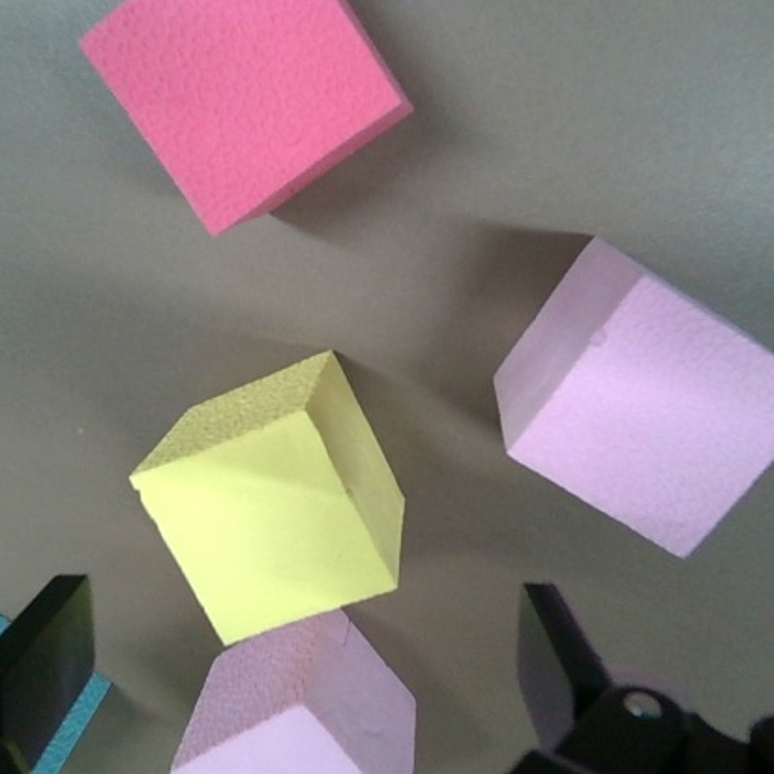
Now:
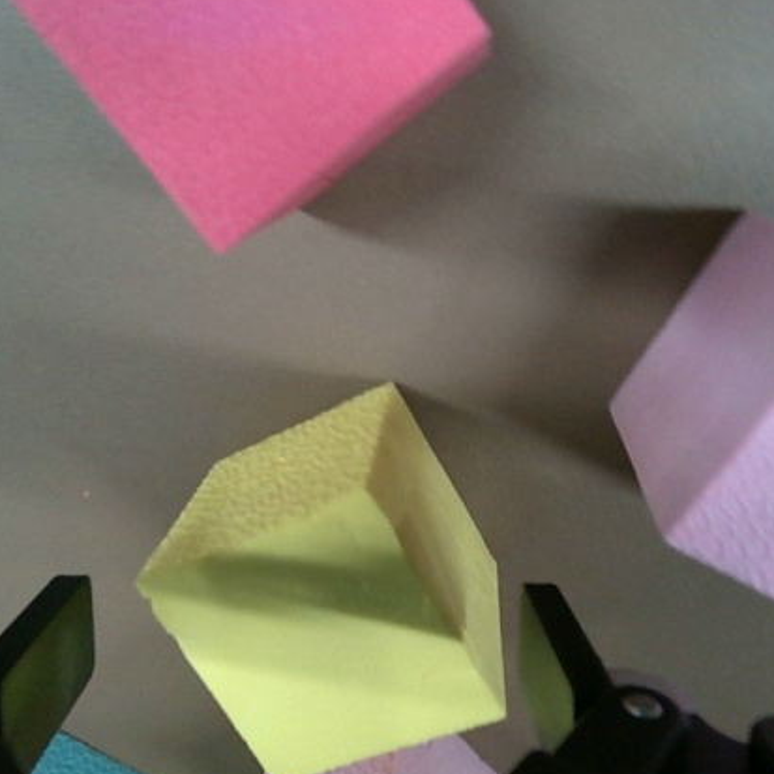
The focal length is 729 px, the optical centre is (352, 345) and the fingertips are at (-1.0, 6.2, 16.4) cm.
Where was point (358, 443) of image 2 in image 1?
[302, 386]
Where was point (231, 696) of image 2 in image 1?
[195, 569]
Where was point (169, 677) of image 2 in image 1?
[140, 592]
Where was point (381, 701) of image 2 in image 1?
[307, 575]
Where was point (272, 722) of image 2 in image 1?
[225, 591]
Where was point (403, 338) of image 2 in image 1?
[341, 316]
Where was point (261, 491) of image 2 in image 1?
[226, 420]
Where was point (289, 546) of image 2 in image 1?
[247, 451]
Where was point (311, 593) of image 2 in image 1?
[261, 488]
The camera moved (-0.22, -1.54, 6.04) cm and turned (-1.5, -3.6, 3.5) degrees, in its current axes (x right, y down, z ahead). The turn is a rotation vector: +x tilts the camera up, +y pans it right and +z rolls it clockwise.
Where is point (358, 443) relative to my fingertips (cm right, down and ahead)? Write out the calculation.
In image 1: (302, 386)
Lens distortion: small
Without the rotation = (302, 386) rotated by (1.5, 3.6, -3.5) degrees = (350, 368)
Disparity in y = 368 − 443 = -75 px
Pixels from centre = 368 − 345 = 23 px
Depth = (focal length × move down − pixels from centre × move ahead) ÷ disparity = (729 × (-1.54) − 23 × 6.04) ÷ (-75) = (-1122.66 − 138.92) ÷ (-75) = -1261.58 ÷ (-75) = 16.8 cm
Right of the camera = (x − centre x) × depth ÷ focal length = (358 − 352) × 16.8 ÷ 729 = 0.1 cm
Down from the camera = (y − centre y) × depth ÷ focal length = (443 − 345) × 16.8 ÷ 729 = 2.3 cm
Offset = (right, down, depth) − fingertips = (0.1, 2.3, 16.8) − (-1.0, 6.2, 16.4) = (1.1, -3.9, 0.4) cm
If I closed now, would that point be between the fingertips? no
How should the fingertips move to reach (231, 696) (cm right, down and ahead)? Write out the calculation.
In image 1: (195, 569)
Lens distortion: small
Without the rotation = (195, 569) rotated by (1.5, 3.6, -3.5) degrees = (256, 554)
Disparity in y = 554 − 696 = -142 px
Pixels from centre = 554 − 345 = 209 px
Depth = (focal length × move down − pixels from centre × move ahead) ÷ disparity = (729 × (-1.54) − 209 × 6.04) ÷ (-142) = (-1122.66 − 1262.36) ÷ (-142) = -2385.02 ÷ (-142) = 16.8 cm
Right of the camera = (x − centre x) × depth ÷ focal length = (231 − 352) × 16.8 ÷ 729 = -2.8 cm
Down from the camera = (y − centre y) × depth ÷ focal length = (696 − 345) × 16.8 ÷ 729 = 8.1 cm
Offset = (right, down, depth) − fingertips = (-2.8, 8.1, 16.8) − (-1.0, 6.2, 16.4) = (-1.8, 1.9, 0.4) cm
If I closed now, would that point be between the fingertips? no
